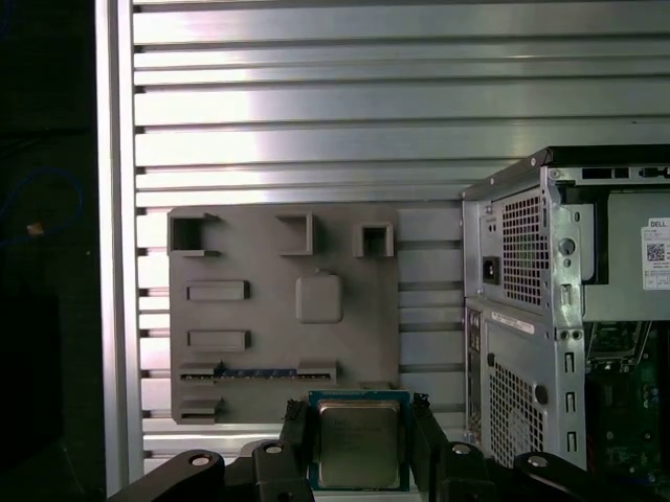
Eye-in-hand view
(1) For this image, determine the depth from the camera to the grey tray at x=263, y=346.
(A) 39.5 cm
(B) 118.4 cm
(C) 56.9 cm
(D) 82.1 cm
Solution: (A) 39.5 cm
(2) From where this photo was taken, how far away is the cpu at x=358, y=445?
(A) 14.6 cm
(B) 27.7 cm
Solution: (A) 14.6 cm
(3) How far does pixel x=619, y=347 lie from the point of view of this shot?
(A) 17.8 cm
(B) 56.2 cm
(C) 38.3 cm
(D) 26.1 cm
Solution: (C) 38.3 cm
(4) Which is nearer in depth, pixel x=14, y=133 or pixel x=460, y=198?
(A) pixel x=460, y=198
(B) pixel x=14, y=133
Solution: (A) pixel x=460, y=198
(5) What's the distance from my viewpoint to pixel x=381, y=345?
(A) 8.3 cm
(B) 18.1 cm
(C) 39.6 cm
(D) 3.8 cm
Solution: (C) 39.6 cm
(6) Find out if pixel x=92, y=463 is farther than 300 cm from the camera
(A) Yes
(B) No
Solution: (B) No
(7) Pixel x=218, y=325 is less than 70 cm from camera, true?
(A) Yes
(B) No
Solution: (A) Yes
